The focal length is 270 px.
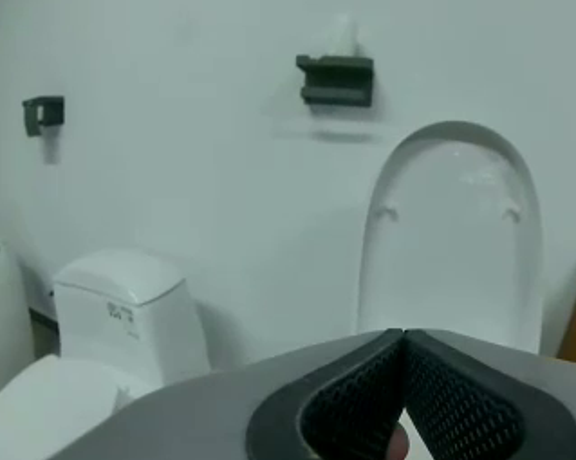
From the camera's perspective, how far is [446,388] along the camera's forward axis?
7.3cm

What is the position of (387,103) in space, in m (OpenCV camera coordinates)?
(0.224, -0.308, 0.584)

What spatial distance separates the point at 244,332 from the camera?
95.7cm

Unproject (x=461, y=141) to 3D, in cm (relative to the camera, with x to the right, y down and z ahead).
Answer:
(31.1, -16.4, 41.3)

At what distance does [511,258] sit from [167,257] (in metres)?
0.990

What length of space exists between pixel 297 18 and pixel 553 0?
27.69 inches

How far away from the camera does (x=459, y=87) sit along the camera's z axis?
0.509 meters

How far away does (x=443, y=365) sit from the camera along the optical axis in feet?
0.246

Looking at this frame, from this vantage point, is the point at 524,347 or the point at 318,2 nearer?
the point at 524,347

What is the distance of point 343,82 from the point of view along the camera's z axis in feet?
1.851

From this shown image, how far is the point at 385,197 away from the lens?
0.464 metres

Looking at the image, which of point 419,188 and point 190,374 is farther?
point 190,374

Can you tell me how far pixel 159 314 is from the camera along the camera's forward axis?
0.636 m

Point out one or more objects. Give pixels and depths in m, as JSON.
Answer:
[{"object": "raised lid", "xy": [452, 233], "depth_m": 0.449}]

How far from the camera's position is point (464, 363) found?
0.230 feet

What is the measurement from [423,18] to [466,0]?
0.424ft

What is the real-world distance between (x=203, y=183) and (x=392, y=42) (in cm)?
63.7

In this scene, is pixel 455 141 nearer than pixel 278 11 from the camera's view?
Yes
